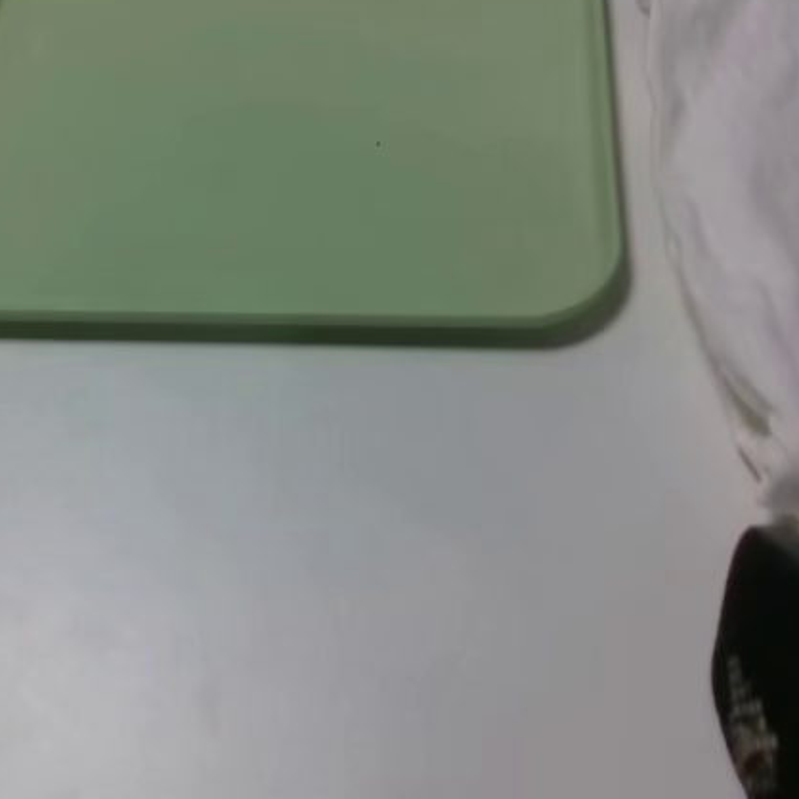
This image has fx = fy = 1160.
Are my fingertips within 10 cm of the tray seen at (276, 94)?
nope
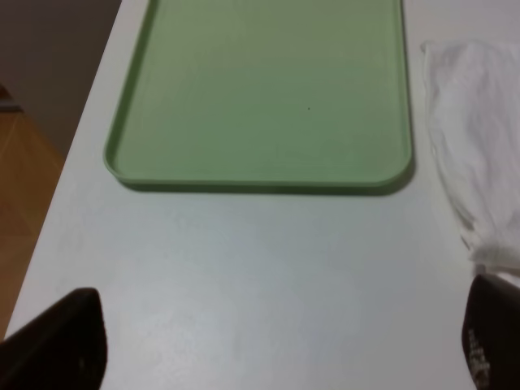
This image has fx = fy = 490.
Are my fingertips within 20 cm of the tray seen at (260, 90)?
nope
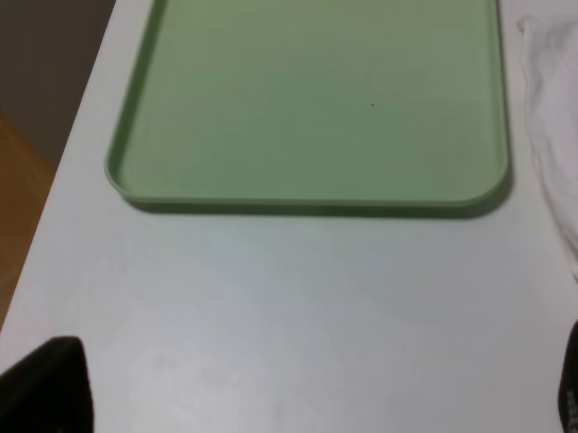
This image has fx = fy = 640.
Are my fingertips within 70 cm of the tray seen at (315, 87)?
yep
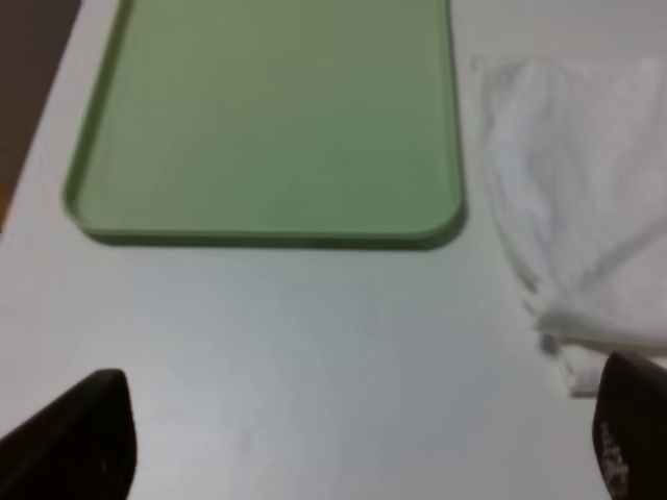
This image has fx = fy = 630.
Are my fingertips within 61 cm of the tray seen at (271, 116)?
yep
